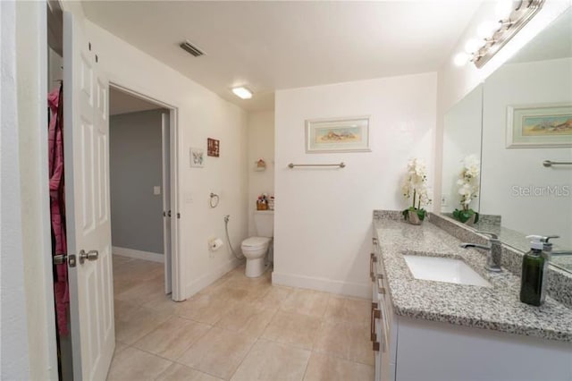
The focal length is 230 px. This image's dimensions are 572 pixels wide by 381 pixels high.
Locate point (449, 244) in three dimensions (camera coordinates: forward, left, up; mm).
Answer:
(1418, -1021, -338)

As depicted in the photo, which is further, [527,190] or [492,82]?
[492,82]

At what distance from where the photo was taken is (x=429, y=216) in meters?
2.17

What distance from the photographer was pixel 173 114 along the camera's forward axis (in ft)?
7.30

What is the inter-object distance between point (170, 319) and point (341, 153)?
2297 mm

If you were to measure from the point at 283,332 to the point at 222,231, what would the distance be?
1.53m

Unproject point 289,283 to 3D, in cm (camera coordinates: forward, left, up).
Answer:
(266, -4, -109)

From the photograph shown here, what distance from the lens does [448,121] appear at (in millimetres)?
1898

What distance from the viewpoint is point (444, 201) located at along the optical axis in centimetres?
186

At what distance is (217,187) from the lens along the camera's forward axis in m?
2.87

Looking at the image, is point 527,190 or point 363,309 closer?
point 527,190

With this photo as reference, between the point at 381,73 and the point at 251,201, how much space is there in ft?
7.99

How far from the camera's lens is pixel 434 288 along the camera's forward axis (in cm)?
83

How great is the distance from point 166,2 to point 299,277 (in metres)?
2.63

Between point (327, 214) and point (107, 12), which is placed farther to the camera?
point (327, 214)

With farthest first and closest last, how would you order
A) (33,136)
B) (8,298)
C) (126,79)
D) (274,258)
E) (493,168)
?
(274,258), (126,79), (493,168), (33,136), (8,298)

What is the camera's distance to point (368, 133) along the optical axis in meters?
2.34

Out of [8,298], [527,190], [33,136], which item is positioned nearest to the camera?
[8,298]

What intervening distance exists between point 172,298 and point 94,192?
59.7 inches

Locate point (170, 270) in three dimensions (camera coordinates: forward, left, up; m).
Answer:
(2.46, 1.26, -0.87)

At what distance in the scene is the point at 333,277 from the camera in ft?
8.27

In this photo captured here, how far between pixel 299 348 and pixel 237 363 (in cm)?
46

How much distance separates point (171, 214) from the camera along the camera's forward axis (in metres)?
2.35
